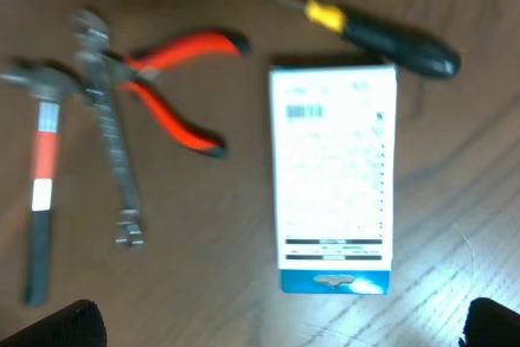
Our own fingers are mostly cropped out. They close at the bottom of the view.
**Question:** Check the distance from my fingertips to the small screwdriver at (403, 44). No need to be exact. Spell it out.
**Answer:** eight inches

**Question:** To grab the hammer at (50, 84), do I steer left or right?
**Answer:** left

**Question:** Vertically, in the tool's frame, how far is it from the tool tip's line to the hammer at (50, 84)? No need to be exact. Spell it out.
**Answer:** one inch up

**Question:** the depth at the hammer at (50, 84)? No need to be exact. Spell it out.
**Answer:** ten inches

